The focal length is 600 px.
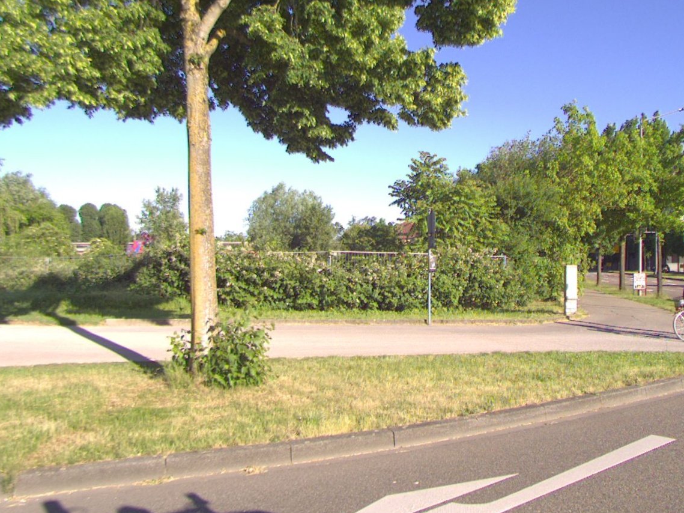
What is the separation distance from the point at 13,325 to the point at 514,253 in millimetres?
16600

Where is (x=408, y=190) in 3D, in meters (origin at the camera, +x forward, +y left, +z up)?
(23.92, -2.72, 2.53)

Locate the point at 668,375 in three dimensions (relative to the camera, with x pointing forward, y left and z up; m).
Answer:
(7.98, -4.51, -1.58)

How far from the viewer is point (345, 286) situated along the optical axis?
62.9 ft

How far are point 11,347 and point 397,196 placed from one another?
658 inches

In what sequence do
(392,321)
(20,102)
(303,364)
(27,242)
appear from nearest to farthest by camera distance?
(20,102) < (303,364) < (392,321) < (27,242)

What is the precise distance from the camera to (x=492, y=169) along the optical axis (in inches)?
1125

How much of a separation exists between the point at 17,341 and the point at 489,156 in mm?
23699

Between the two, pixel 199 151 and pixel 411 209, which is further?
pixel 411 209

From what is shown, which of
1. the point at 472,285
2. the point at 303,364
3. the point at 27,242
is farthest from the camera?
the point at 27,242

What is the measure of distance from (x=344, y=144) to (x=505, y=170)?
67.1ft

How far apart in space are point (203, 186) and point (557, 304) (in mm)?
16287

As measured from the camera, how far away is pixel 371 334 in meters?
12.2

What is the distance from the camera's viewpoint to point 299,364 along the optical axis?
29.4 feet

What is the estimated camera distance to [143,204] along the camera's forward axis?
77.2 metres

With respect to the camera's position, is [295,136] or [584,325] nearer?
[295,136]

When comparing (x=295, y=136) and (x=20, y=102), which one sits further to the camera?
(x=295, y=136)

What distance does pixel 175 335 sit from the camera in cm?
736

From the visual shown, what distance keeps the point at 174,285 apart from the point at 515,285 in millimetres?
11909

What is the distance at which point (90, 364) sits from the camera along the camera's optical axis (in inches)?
338

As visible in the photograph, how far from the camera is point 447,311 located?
17532 millimetres

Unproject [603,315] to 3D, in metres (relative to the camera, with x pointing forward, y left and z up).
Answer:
(17.77, -7.99, -1.72)

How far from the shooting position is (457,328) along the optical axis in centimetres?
1370
